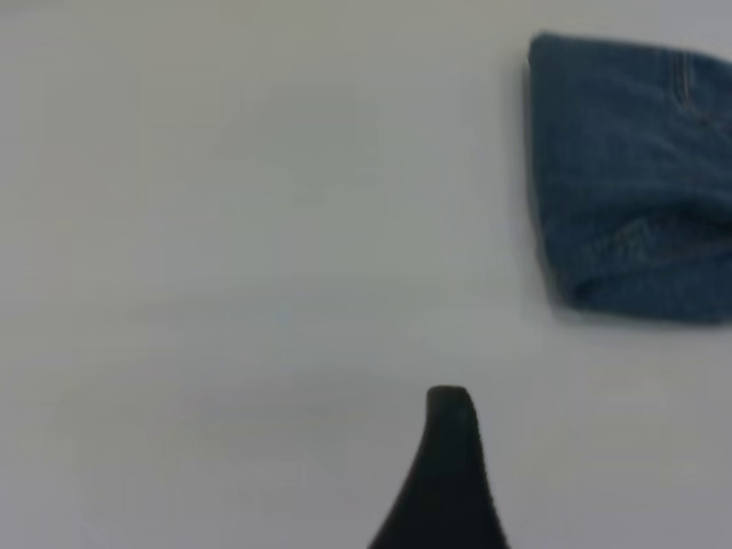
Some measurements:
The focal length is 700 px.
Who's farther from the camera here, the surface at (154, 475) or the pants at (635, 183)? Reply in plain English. My answer is the pants at (635, 183).
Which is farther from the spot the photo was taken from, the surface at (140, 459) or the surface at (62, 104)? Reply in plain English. Probably the surface at (62, 104).
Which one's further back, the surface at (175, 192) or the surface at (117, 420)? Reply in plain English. My answer is the surface at (175, 192).
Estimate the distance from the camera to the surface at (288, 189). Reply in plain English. Somewhere near 549 millimetres.
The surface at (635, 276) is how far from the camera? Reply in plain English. 498 millimetres.
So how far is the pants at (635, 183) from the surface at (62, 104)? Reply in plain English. I get 464 millimetres.
